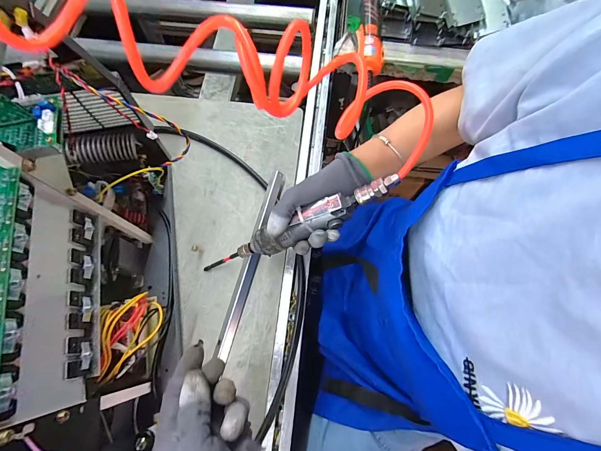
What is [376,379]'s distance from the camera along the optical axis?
460mm

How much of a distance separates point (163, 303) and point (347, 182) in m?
0.332

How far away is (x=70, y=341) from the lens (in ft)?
0.974

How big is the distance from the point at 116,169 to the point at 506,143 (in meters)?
0.537

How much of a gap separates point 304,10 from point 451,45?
33.3cm

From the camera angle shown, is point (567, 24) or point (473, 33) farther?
point (473, 33)

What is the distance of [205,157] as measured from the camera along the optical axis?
1.810ft

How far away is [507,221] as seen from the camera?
0.201 m

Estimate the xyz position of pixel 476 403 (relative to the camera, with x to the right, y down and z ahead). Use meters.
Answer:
(0.128, 0.130, 0.218)

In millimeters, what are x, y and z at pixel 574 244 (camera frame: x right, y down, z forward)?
(148, 11, 162)

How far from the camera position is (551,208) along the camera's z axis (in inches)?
6.95

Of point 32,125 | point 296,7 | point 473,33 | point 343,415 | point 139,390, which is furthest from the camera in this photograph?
point 296,7

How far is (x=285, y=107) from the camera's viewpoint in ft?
0.982

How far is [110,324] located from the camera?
344 mm

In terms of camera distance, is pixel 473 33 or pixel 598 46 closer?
pixel 598 46

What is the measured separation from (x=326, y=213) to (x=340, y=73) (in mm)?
419

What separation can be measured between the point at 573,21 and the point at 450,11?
47.2 centimetres

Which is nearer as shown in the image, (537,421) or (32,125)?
(537,421)

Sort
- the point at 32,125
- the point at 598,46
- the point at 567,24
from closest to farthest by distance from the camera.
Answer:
the point at 598,46
the point at 567,24
the point at 32,125

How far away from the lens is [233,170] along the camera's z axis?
543 millimetres

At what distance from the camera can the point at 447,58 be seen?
0.601 metres

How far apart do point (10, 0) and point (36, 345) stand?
397mm

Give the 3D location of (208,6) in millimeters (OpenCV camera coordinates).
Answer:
(-215, -509, 696)
